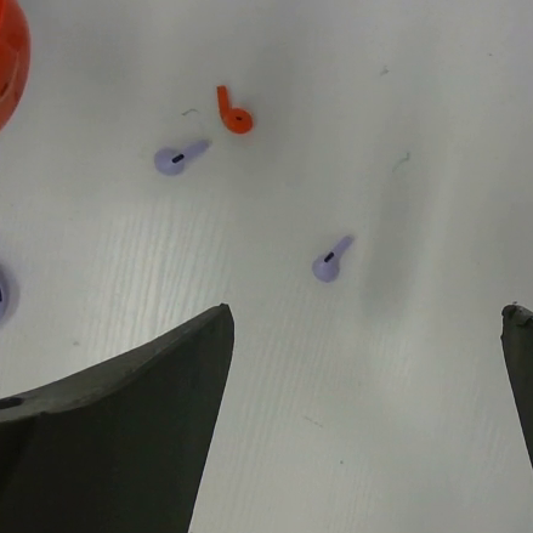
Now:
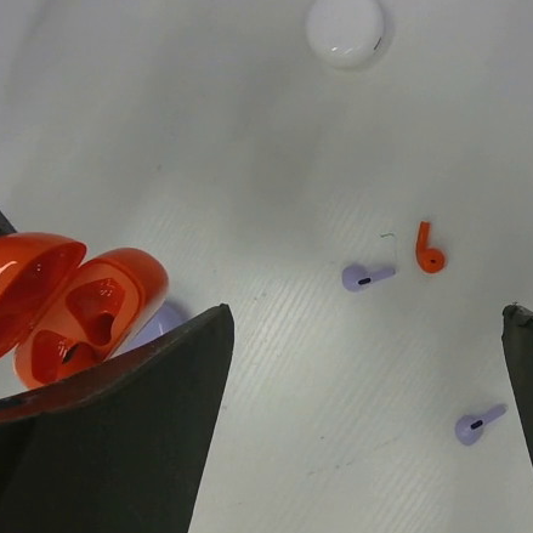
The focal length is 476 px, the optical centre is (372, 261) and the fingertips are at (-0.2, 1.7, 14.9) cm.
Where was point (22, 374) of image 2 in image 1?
out of view
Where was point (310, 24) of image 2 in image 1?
out of view
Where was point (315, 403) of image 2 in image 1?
[172, 300]
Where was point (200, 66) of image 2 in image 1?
out of view
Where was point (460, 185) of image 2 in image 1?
[243, 41]
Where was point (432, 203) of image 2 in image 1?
[222, 66]
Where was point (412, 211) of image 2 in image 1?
[204, 77]
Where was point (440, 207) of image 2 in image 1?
[231, 67]
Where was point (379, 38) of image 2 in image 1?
out of view
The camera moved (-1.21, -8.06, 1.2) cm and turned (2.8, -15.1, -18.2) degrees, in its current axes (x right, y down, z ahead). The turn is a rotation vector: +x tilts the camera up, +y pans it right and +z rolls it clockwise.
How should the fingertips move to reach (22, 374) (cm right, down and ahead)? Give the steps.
Match in image 1: out of view, so can't triangulate
Depth by eye ≈ 13.0 cm
Right of the camera = (x - centre x) × depth / focal length = (22 - 372) × 13.0 / 476 = -9.6 cm
Down from the camera = (y - centre y) × depth / focal length = (374 - 261) × 13.0 / 476 = 3.1 cm
From the fingertips = (right, down, depth) - fingertips = (-9.6, 3.1, 13.0) - (-0.2, 1.7, 14.9) = (-9.4, 1.4, -1.9) cm
Is that point where the fingertips would close? no
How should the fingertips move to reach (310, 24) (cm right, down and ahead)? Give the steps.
Match in image 1: out of view, so can't triangulate
Depth by eye ≈ 29.6 cm
Right of the camera ≈ -3.9 cm
Down from the camera ≈ -14.9 cm
From the fingertips = (right, down, depth) - fingertips = (-3.9, -14.9, 29.6) - (-0.2, 1.7, 14.9) = (-3.7, -16.6, 14.7) cm
Is that point where the fingertips would close? no
